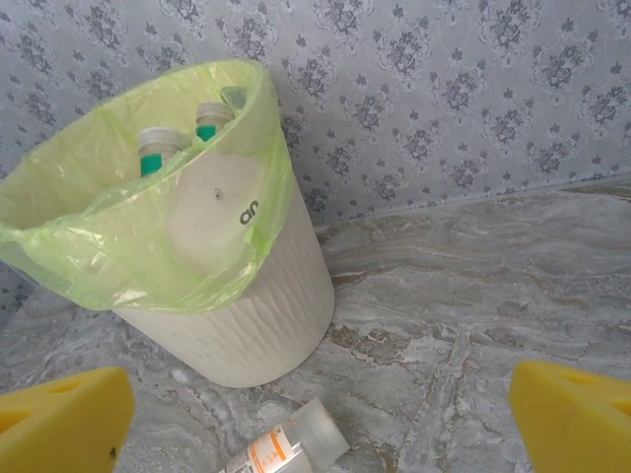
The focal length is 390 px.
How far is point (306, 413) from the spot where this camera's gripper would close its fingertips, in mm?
309

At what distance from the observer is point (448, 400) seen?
15.23 inches

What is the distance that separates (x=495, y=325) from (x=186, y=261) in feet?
1.104

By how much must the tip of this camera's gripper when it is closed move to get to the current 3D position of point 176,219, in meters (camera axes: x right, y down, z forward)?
(-0.099, -0.048, 0.177)

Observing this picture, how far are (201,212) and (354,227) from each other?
14.21 inches

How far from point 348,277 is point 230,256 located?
27.0 cm

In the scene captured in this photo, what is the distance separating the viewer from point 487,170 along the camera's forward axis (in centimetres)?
55.9

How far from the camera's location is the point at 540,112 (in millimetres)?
491

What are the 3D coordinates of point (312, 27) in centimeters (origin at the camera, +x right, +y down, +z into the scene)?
(-0.6, -24.5, 44.7)

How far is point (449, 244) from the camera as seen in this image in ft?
1.731

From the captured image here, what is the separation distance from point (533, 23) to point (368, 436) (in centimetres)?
47.7

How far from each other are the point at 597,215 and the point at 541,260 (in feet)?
0.338

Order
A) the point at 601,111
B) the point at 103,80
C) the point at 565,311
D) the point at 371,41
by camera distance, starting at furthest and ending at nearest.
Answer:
the point at 103,80 → the point at 601,111 → the point at 371,41 → the point at 565,311

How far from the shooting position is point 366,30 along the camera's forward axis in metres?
0.444

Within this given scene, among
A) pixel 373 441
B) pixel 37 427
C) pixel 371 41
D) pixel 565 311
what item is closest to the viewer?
pixel 37 427

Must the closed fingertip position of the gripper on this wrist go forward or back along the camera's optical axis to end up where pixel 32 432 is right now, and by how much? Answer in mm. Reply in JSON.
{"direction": "back", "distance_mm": 29}

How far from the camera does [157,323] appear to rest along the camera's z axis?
1.146ft

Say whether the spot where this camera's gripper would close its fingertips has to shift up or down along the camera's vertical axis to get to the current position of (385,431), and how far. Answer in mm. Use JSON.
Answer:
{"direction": "down", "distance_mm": 160}

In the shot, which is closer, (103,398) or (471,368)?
(103,398)

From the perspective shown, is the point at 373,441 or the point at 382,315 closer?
the point at 373,441

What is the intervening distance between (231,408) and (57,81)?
1.638 ft

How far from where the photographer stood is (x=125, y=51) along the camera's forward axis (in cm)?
49.1

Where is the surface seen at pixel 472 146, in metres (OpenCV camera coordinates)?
(0.217, -0.126, 0.535)

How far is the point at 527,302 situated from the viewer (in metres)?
0.433

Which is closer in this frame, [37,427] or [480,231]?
[37,427]

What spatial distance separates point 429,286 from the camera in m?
0.489

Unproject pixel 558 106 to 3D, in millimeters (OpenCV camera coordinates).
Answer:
(306, -165, 483)
